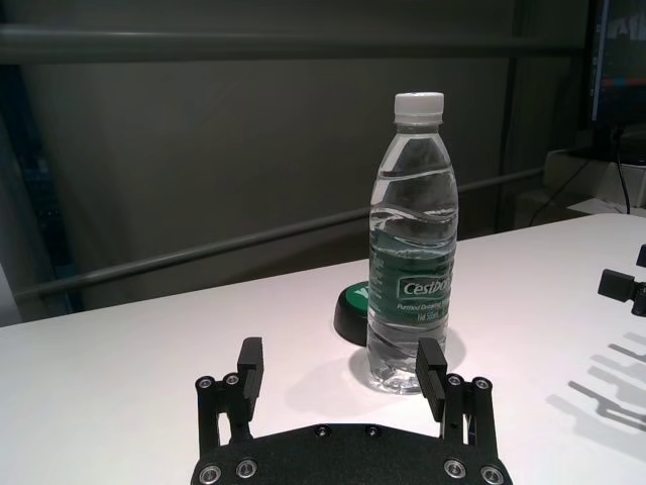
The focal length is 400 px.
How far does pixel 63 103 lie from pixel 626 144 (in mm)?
1349

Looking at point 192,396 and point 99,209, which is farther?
point 99,209

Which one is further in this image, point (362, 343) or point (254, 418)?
point (362, 343)

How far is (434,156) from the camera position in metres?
0.26

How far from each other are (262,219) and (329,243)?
0.751ft

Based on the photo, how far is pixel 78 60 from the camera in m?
0.55

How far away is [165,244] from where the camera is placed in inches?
35.47

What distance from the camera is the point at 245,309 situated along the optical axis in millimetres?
459

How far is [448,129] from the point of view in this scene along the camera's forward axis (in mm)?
1204

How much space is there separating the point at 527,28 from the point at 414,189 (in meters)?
1.34

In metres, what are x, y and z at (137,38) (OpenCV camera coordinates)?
(-0.267, -0.297, 0.575)

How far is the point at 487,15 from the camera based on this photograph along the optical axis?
116.8 cm

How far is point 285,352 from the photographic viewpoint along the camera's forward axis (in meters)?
0.38

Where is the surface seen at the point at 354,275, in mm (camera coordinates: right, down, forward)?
(47, 45, 528)

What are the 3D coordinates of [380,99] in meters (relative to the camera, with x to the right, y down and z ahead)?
(0.160, -0.375, 1.042)

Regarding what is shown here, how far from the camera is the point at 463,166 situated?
4.230 feet

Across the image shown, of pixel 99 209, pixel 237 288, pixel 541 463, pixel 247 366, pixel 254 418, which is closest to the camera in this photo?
pixel 247 366

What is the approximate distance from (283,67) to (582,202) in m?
0.84

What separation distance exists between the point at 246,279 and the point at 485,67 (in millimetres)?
946

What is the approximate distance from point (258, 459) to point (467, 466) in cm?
5.2

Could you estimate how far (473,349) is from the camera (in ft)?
1.21

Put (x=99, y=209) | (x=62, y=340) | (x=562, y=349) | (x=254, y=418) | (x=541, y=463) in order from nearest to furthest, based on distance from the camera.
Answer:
(x=541, y=463) < (x=254, y=418) < (x=562, y=349) < (x=62, y=340) < (x=99, y=209)

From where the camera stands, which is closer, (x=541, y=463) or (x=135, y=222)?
(x=541, y=463)
